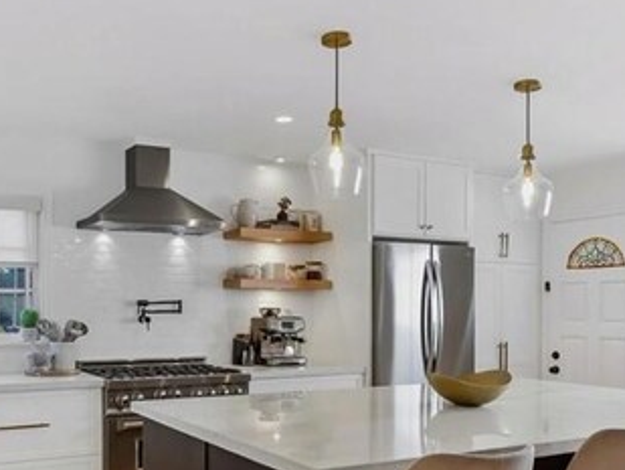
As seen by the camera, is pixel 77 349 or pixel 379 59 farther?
pixel 77 349

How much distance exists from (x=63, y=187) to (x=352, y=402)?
104 inches

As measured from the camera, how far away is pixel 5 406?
3547mm

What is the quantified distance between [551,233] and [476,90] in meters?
2.64

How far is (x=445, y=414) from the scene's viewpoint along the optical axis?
8.49 feet

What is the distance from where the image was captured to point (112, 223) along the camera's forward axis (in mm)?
4257

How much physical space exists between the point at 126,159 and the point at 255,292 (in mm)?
1347

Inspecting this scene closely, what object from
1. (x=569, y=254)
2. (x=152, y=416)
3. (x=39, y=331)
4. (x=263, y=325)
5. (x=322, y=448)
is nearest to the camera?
(x=322, y=448)

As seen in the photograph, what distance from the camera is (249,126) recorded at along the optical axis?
433cm

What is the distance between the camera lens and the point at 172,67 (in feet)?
10.7

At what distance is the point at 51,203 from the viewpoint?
4.41 meters

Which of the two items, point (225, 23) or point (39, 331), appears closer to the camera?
point (225, 23)

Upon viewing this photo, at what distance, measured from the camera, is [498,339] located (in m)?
5.78

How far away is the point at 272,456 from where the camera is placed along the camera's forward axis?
180 cm

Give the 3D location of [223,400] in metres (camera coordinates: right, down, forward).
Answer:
(-0.37, 0.68, 2.79)

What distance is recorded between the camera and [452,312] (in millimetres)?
5240

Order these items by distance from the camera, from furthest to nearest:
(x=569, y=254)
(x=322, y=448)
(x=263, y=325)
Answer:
(x=569, y=254), (x=263, y=325), (x=322, y=448)

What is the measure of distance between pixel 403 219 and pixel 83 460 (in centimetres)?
274

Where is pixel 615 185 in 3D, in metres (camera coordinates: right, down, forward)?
(2.22, -0.34, 5.56)

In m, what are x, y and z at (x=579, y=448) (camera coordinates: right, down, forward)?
(0.78, 0.63, 2.10)

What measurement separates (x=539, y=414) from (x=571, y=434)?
422 mm

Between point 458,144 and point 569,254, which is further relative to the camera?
point 569,254

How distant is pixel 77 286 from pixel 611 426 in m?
3.29
